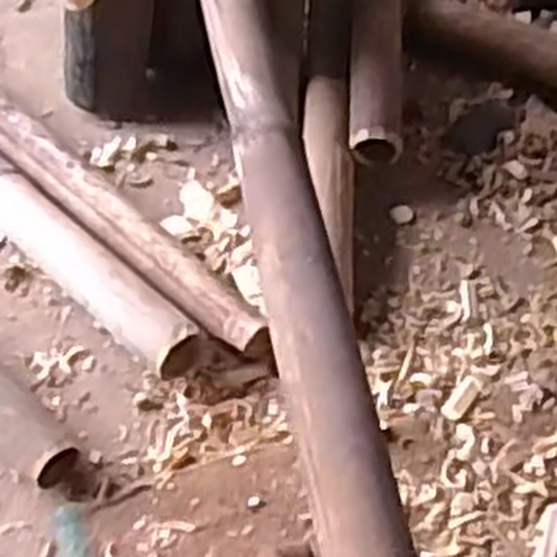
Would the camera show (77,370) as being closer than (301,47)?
Yes

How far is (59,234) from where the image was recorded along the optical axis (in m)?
0.838

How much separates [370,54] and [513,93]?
0.154m

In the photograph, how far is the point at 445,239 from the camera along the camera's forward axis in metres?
0.863

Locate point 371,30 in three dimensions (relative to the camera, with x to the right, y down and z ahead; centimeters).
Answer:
(8.3, -21.8, 89.4)

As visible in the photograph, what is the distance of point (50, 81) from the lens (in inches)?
39.10

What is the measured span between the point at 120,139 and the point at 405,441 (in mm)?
395

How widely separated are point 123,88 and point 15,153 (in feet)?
0.378

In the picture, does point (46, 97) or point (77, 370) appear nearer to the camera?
point (77, 370)

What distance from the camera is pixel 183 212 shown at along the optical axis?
35.33 inches

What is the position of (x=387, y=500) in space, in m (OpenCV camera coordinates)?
(0.058, 0.116, 0.534)

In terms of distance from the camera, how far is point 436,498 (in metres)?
0.720

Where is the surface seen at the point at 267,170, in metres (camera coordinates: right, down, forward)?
(-0.006, -0.068, 0.646)

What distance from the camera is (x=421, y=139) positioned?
3.008 feet

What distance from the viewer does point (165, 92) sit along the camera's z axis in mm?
982

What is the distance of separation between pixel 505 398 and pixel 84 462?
0.314 m

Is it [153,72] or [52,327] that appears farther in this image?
[153,72]

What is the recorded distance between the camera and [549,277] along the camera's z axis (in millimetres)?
832

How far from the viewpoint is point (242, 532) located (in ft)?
2.326

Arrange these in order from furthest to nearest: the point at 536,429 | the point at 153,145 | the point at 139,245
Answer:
the point at 153,145 → the point at 139,245 → the point at 536,429

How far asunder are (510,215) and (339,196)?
156 millimetres

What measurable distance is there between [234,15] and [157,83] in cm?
26.7

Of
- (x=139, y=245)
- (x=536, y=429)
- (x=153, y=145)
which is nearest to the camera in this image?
(x=536, y=429)
